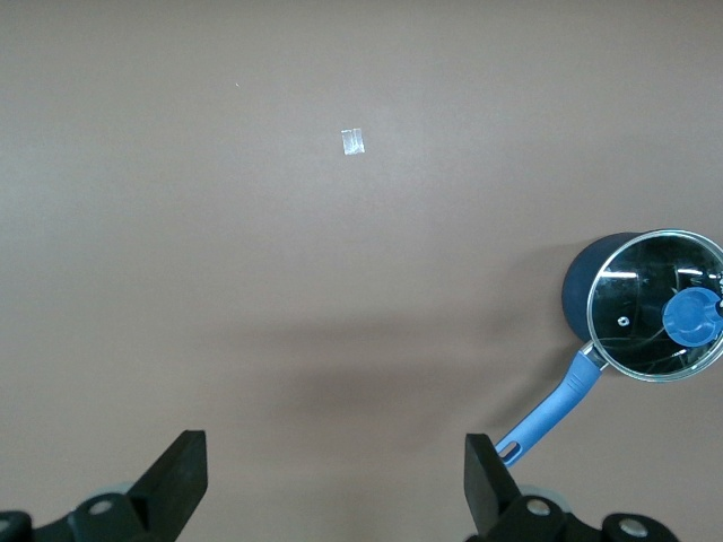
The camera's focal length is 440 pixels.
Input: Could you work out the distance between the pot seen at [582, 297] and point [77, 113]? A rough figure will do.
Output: 653 millimetres
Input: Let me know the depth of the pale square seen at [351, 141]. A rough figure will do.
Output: 546 millimetres
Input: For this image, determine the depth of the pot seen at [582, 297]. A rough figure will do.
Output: 492 millimetres
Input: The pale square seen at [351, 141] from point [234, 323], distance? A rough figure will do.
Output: 279 millimetres
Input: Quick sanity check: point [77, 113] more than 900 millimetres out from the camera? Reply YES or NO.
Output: NO
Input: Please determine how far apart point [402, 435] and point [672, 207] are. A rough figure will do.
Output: 454 millimetres
